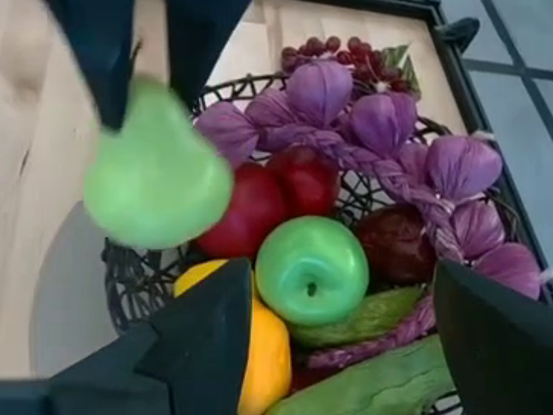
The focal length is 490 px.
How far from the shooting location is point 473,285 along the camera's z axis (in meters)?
0.088

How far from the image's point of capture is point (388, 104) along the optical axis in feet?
1.156

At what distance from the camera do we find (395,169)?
0.366 meters

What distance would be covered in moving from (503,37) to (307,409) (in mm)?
2489

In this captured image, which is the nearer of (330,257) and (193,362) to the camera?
(193,362)

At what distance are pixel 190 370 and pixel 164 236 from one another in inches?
6.59

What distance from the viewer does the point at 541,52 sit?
232.3 centimetres

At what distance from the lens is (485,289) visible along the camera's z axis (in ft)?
0.282

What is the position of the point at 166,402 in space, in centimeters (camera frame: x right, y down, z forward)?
(-1.4, 2.6, 6.5)

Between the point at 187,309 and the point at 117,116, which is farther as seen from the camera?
the point at 117,116

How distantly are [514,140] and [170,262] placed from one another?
1857 mm

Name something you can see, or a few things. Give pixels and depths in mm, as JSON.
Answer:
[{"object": "green apple", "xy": [313, 268], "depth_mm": 332}, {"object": "lemon", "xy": [262, 364], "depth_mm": 315}]

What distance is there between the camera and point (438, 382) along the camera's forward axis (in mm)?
315

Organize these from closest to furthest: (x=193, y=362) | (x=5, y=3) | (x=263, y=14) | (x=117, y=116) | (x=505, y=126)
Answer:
(x=193, y=362), (x=117, y=116), (x=5, y=3), (x=263, y=14), (x=505, y=126)

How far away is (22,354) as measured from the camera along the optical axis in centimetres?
34.7

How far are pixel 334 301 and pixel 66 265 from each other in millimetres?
212

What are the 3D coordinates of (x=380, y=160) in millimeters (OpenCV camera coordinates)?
(79, -35, 368)

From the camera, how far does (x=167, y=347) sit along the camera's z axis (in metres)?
0.069
